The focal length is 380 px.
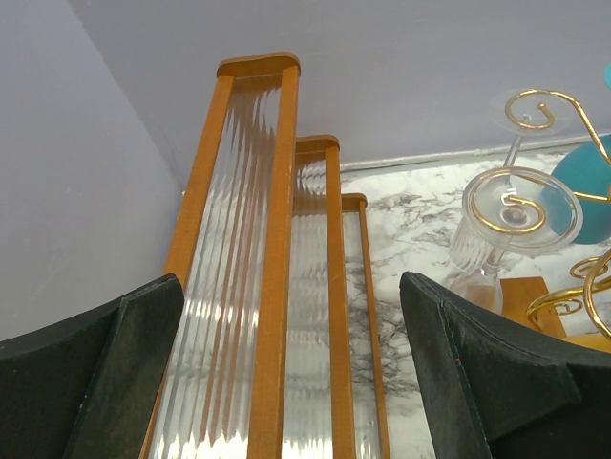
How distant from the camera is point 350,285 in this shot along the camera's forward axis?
0.60m

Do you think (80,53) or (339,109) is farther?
(339,109)

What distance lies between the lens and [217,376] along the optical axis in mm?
274

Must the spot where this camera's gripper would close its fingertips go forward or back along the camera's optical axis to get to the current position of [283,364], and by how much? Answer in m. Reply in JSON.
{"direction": "forward", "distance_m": 0.100}

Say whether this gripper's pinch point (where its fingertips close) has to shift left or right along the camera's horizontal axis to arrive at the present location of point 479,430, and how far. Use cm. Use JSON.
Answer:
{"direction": "right", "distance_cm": 4.6}

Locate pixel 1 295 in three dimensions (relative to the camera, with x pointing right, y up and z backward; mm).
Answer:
(-294, -58, -354)

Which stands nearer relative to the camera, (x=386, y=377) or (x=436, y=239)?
(x=386, y=377)

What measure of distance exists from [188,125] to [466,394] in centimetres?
69.4

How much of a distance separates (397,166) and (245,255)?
50.8 cm

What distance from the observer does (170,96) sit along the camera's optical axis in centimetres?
63.8

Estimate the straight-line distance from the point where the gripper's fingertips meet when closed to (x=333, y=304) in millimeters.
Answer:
275

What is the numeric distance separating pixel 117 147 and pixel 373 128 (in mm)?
448

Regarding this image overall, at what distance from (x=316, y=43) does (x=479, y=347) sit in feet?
1.95

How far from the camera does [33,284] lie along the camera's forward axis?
391mm

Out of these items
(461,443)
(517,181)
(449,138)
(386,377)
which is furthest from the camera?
(449,138)

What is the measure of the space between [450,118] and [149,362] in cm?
71.4

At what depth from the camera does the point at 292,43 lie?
580mm

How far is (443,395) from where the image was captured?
10.5 centimetres

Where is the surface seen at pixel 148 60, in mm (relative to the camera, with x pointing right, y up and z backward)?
(-254, 274, -586)

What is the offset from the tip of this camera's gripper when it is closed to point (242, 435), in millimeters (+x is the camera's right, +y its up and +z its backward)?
(-37, -114, -95)

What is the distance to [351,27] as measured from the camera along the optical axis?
0.56 m

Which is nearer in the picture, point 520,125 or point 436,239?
point 520,125

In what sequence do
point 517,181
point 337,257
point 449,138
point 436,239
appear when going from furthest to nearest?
1. point 449,138
2. point 436,239
3. point 337,257
4. point 517,181

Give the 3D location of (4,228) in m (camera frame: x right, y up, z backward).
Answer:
(-0.301, 0.006, -0.365)

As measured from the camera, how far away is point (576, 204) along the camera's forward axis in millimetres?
230

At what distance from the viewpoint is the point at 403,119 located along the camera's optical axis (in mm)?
699

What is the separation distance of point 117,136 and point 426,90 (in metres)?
0.52
